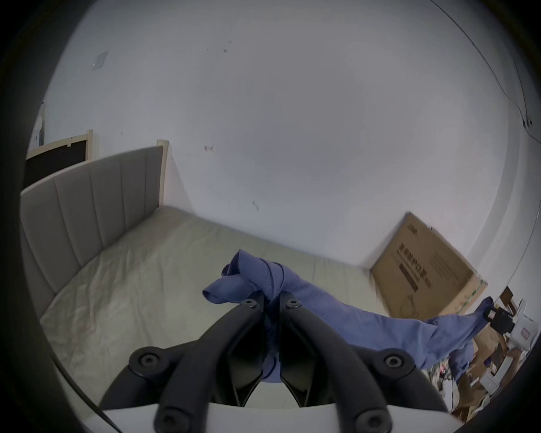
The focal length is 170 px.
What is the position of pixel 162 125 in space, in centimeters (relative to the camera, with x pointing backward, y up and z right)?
(-60.0, 41.7, -49.3)

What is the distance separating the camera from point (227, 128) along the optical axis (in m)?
0.69

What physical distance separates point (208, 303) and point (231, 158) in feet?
2.11

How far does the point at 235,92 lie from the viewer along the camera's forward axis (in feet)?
1.98

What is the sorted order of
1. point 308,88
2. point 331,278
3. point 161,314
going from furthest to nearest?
1. point 331,278
2. point 308,88
3. point 161,314

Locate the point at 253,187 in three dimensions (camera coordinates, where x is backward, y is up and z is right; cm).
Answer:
(-87.7, 15.1, -8.8)

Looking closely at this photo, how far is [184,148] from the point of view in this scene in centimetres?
68.9

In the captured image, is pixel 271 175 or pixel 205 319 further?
pixel 271 175

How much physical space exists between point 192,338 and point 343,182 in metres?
0.94

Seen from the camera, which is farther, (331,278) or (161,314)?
(331,278)

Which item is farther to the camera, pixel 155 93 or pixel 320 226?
pixel 320 226

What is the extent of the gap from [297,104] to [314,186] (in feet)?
1.40

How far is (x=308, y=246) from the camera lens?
102.5 cm

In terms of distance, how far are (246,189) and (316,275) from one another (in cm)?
61.3

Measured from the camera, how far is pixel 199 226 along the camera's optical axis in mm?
916

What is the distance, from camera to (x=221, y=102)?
615mm

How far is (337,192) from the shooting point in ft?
2.78

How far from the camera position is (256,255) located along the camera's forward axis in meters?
0.89

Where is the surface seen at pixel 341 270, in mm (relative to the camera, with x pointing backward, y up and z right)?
(-1010, -351, 466)

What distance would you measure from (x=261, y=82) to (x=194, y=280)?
0.90 meters

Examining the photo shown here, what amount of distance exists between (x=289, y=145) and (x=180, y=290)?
2.622 feet

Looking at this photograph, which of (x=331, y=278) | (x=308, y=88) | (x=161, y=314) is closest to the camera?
(x=161, y=314)

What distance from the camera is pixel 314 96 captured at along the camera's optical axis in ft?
2.17
